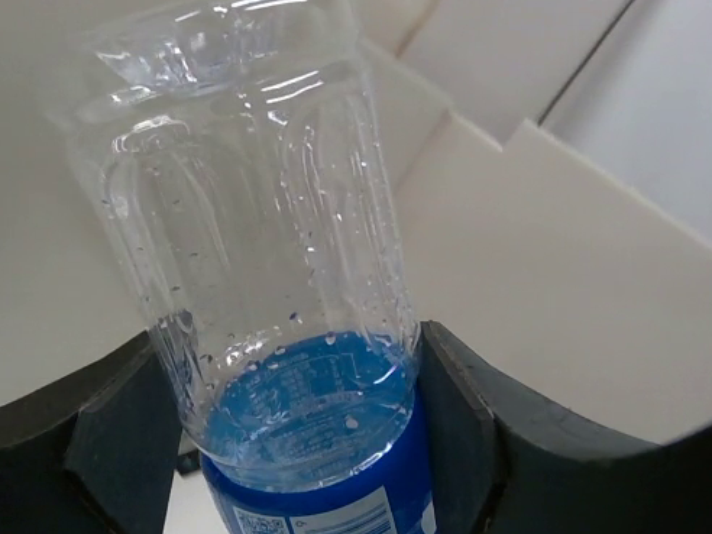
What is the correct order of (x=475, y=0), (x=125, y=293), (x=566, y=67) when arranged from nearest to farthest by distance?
(x=125, y=293), (x=475, y=0), (x=566, y=67)

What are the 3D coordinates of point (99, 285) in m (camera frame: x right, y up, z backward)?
(-0.213, -0.016, -0.459)

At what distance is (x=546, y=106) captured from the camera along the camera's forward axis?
851mm

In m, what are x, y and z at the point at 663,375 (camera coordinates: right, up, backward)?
(0.313, -0.111, -0.592)

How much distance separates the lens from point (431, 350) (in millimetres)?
118

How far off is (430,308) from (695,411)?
0.294 m

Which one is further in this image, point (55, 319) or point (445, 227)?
point (445, 227)

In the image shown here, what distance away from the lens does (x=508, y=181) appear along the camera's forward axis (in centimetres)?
65.9

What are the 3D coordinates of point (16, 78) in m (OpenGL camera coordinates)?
(-0.214, 0.119, -0.344)

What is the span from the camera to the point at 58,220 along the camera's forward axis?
391 mm

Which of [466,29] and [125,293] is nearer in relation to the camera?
[125,293]

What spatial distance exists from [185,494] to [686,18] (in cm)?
94.3

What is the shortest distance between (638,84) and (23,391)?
923mm

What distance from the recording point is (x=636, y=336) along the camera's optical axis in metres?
0.603

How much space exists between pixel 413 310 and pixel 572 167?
0.816 feet

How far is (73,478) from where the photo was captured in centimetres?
7.4

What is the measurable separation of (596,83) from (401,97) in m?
0.409

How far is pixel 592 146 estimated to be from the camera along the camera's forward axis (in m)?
0.936

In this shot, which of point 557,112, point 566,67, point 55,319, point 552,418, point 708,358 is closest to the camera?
point 552,418

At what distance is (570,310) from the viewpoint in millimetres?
634

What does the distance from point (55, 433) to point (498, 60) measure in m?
0.784

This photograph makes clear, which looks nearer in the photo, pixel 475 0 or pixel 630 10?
pixel 475 0

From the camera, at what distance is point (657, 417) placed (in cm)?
59.6
